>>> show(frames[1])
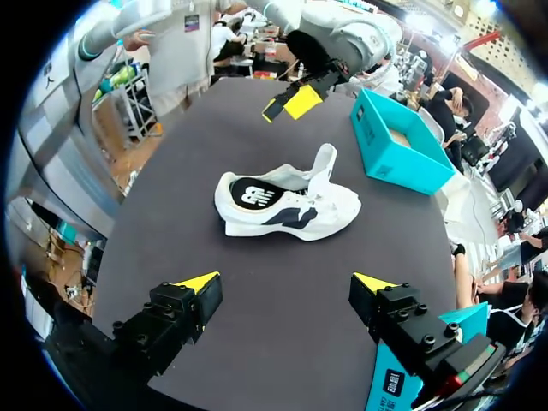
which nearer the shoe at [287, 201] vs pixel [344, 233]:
The shoe at [287, 201]
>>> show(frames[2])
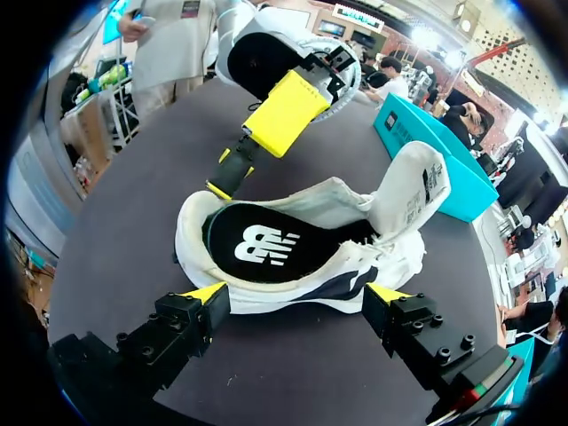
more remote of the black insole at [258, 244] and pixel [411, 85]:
Pixel [411, 85]
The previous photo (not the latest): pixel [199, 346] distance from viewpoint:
224 mm
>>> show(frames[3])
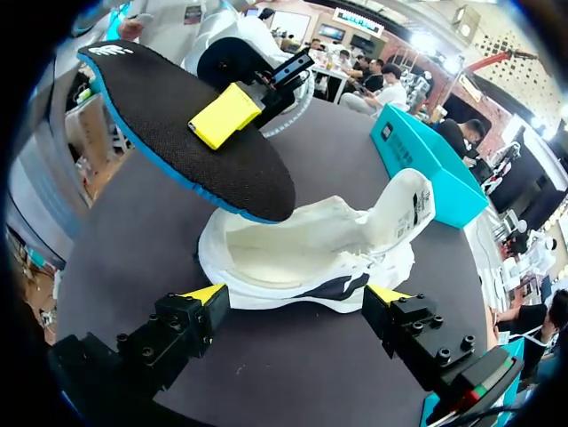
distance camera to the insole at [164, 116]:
62 mm
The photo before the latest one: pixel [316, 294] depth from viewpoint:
139 mm
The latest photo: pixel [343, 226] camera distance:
176 mm
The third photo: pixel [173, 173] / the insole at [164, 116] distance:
33 mm
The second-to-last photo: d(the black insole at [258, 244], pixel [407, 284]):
232 mm
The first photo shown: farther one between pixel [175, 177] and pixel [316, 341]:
Pixel [175, 177]
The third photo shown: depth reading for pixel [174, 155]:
62 mm
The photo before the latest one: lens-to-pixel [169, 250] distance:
186 mm
